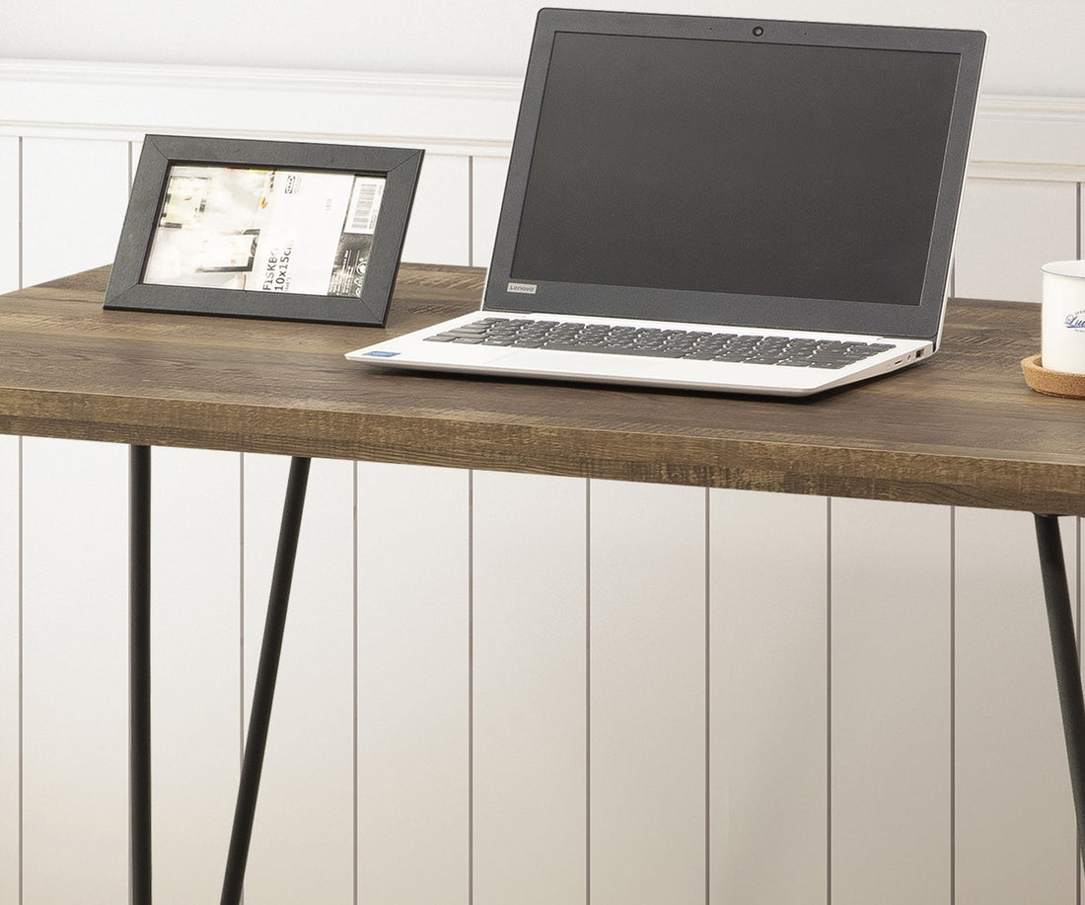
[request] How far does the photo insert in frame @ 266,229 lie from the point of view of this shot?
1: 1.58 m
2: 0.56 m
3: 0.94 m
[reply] 1
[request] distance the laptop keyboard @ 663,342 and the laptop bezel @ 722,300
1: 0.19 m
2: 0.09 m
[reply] 2
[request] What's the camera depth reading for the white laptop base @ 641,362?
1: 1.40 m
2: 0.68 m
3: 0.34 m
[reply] 1
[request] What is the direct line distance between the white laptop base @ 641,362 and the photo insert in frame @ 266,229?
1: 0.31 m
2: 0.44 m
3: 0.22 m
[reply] 1
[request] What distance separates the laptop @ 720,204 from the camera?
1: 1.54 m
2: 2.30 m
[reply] 1
